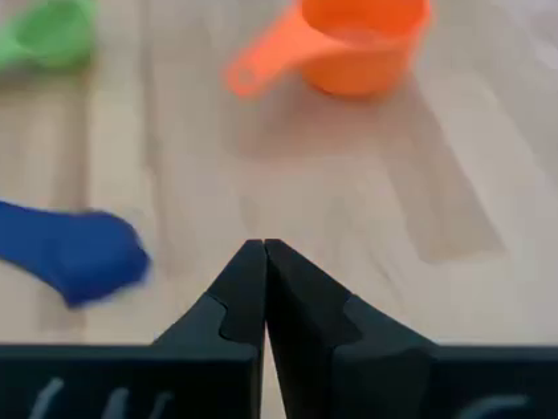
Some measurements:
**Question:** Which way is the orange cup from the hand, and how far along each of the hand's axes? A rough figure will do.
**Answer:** 8 centimetres to the right / 6 centimetres up / 23 centimetres forward

